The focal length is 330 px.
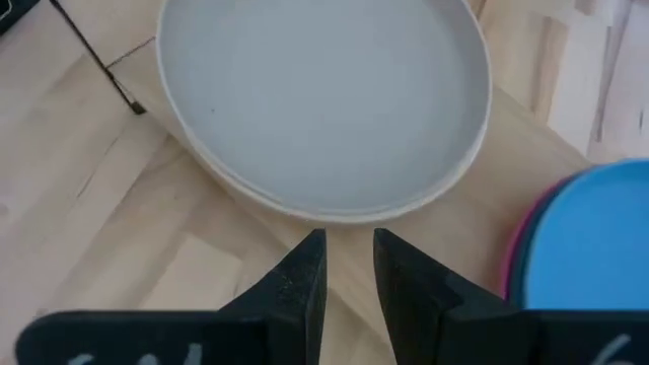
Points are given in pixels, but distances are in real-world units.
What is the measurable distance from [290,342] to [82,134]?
0.247 metres

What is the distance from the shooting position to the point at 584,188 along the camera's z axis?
0.187 metres

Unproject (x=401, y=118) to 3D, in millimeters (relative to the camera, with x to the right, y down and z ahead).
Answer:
(47, -40, 202)

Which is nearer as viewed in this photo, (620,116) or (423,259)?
(423,259)

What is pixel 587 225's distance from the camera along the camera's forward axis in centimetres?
18.9

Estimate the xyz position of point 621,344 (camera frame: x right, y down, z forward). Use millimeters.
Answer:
(31, 16, 34)

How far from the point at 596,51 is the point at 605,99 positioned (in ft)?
0.190

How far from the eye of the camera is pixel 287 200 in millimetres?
156

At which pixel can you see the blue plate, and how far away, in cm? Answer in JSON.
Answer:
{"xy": [594, 238], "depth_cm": 18.9}

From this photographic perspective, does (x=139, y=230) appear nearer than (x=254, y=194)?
No

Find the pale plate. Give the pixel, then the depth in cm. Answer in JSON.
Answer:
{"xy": [325, 101], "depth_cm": 19.7}

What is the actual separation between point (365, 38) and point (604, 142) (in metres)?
0.252

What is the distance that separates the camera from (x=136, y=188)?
22.2 centimetres

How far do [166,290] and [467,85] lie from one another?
228 mm

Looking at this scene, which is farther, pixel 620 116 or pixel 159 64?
pixel 620 116

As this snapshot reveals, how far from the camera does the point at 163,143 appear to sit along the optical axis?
0.770 ft

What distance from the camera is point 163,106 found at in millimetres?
197

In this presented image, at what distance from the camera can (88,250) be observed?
206mm

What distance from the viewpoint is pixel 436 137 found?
7.76 inches
